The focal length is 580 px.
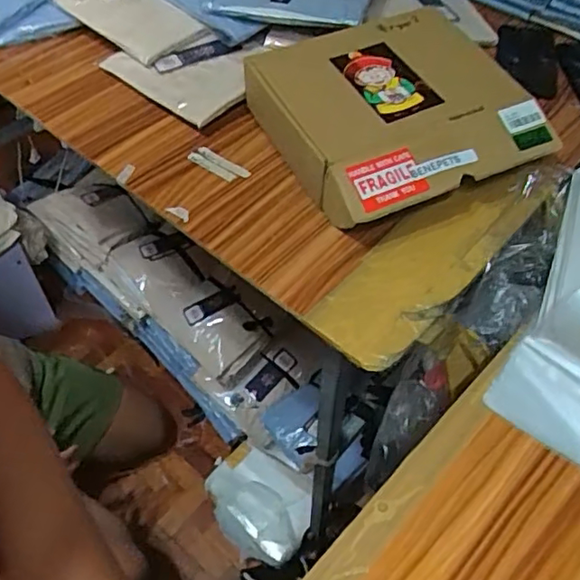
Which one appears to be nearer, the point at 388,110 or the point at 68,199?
the point at 388,110

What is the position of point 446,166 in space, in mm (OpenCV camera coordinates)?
(162, -127, 603)

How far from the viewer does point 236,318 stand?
1.228m

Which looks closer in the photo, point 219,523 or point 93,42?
point 93,42

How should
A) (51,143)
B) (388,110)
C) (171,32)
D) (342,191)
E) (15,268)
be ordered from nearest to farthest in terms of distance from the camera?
(342,191) < (388,110) < (171,32) < (15,268) < (51,143)

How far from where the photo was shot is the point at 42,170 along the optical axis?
6.056 ft

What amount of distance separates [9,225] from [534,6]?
1.132 metres

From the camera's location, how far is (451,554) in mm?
425

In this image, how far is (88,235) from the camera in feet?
4.466

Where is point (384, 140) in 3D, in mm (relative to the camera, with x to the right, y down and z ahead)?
(102, -162, 630)

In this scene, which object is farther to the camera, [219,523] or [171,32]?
[219,523]

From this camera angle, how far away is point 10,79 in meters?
0.788

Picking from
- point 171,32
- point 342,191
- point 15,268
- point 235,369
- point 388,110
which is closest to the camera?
point 342,191

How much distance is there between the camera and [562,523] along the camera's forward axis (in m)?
0.440

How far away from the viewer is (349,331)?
1.787 feet

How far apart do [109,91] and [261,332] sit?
59.0 centimetres

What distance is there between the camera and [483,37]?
33.01 inches

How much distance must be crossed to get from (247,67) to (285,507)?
35.94 inches

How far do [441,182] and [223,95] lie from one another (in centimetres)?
30.5

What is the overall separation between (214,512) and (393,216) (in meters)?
0.907

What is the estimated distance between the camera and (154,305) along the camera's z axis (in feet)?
4.294

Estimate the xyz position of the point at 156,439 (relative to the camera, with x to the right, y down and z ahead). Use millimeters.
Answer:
(-285, 319, 1255)

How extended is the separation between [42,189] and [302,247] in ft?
4.571
